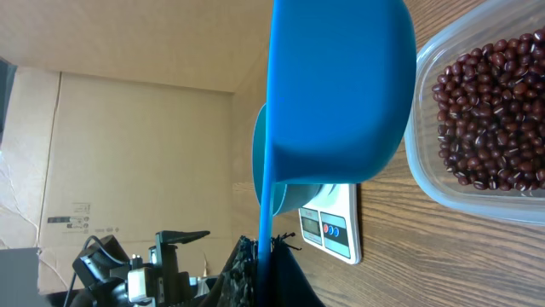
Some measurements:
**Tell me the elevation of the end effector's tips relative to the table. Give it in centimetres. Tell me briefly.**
The fingertips are 20.1 centimeters off the table.

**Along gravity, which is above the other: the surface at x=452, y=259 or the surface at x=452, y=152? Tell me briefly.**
The one that's higher is the surface at x=452, y=152.

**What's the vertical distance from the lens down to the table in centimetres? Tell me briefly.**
The camera is 23.2 centimeters above the table.

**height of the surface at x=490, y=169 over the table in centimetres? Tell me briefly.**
Measured up from the table, the surface at x=490, y=169 is at 4.5 centimeters.

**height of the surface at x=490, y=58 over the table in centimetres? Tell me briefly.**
Measured up from the table, the surface at x=490, y=58 is at 4.8 centimeters.

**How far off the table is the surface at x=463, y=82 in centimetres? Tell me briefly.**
The surface at x=463, y=82 is 5.2 centimeters above the table.

